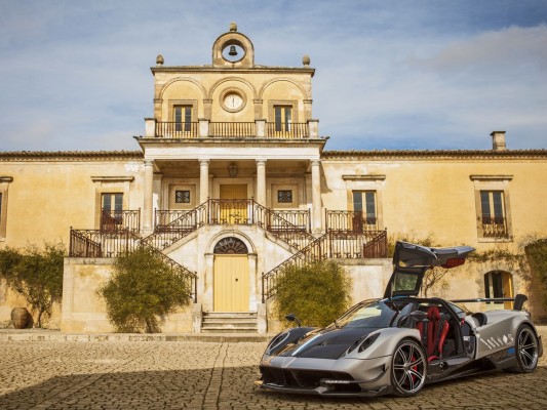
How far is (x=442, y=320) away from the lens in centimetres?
705

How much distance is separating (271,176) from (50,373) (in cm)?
1706

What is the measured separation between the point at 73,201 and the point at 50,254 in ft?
8.57

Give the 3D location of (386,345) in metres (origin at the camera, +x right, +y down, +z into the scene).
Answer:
(1.18, 1.48, 6.10)

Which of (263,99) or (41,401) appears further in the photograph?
(263,99)

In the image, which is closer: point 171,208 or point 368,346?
point 368,346

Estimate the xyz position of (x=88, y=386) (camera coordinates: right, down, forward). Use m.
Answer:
(-2.38, 2.35, 7.47)

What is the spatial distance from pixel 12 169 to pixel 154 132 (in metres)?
7.24

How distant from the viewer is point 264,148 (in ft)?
75.2

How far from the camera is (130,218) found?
24188 millimetres

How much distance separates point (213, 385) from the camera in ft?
24.3

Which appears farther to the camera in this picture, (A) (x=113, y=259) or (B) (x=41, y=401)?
(A) (x=113, y=259)

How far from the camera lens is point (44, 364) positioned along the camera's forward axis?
10.1m

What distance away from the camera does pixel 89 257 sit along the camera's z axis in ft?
60.5

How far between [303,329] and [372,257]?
38.4 ft

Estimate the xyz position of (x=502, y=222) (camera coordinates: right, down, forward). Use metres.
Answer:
(10.09, 0.79, 25.66)

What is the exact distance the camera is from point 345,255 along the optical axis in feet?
65.0

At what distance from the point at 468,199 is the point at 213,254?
12.6 meters

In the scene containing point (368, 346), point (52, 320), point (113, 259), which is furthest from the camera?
point (52, 320)

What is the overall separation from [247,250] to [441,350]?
42.4 feet

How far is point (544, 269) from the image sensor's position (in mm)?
23526

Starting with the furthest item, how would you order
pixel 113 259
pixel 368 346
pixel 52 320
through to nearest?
pixel 52 320, pixel 113 259, pixel 368 346

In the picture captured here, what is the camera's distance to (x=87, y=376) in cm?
848
